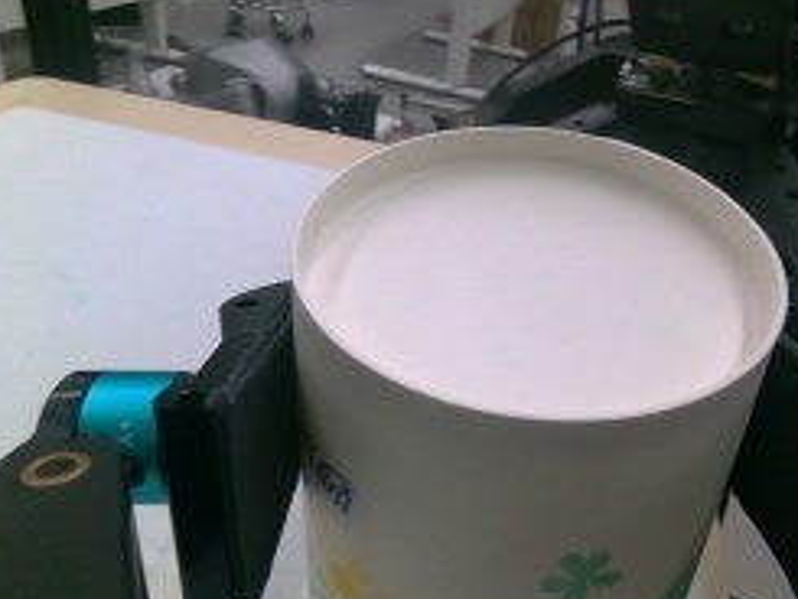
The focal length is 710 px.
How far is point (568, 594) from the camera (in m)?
0.081
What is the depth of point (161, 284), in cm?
37.6
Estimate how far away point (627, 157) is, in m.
0.099
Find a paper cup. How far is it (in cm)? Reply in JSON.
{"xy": [542, 297], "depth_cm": 8.4}
